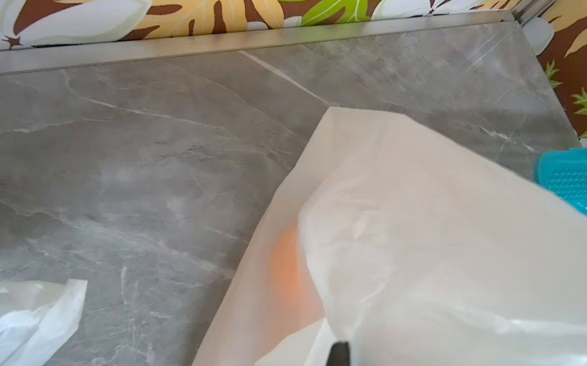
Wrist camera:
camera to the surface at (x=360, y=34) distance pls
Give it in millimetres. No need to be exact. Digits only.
440
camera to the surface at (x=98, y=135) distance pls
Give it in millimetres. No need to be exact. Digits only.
323
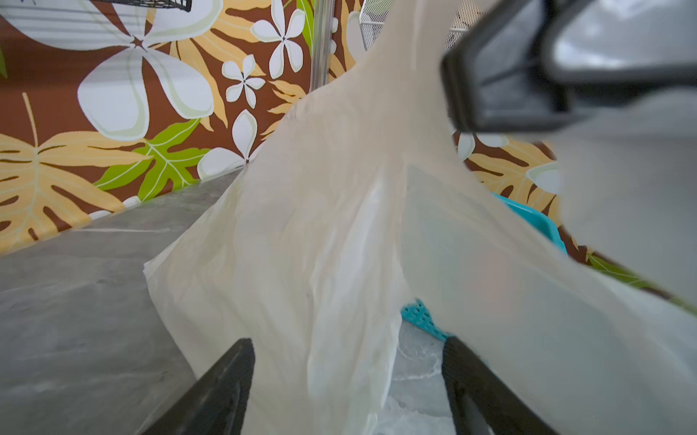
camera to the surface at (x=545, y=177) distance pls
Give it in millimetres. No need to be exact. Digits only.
441
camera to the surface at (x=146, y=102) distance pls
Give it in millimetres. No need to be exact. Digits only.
389
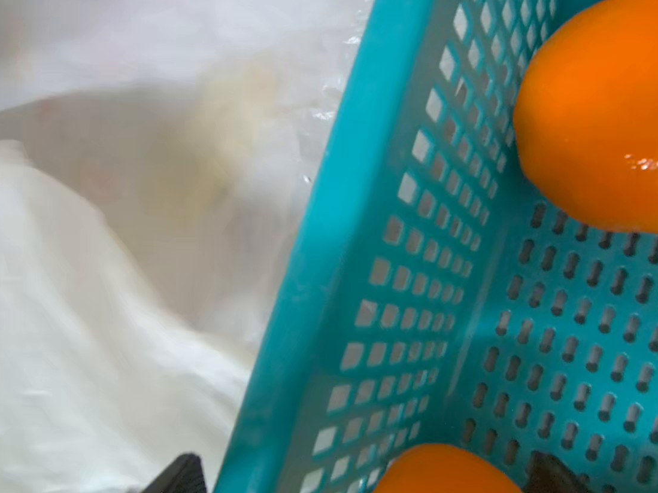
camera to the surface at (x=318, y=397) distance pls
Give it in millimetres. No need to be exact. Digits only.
87
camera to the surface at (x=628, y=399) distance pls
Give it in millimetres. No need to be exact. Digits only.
142
